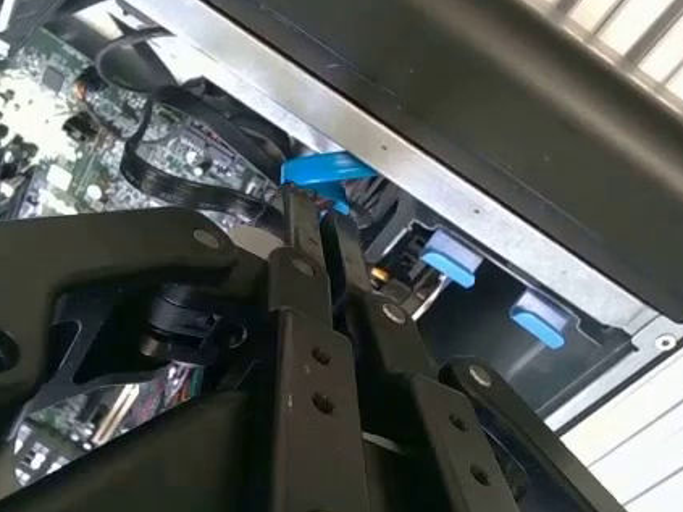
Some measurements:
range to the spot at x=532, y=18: 14.7cm
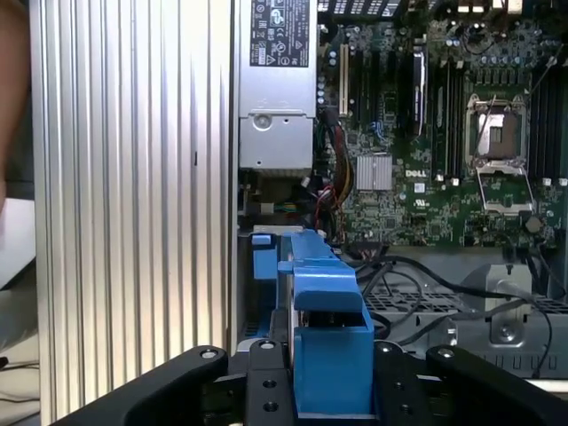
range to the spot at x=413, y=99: 37.7cm
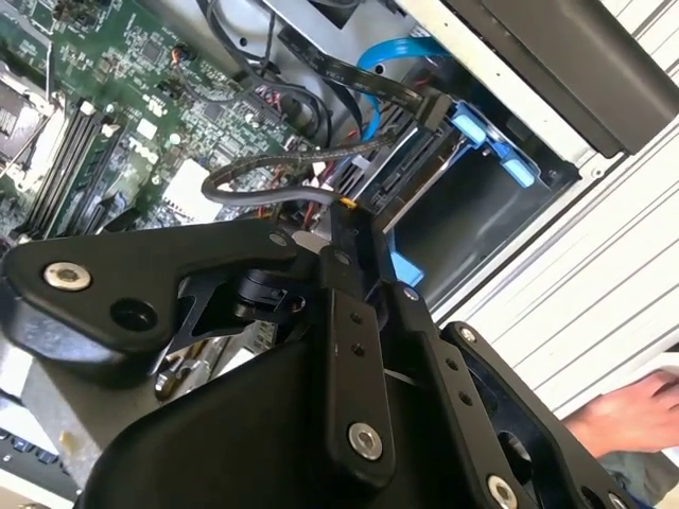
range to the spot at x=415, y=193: 20.8cm
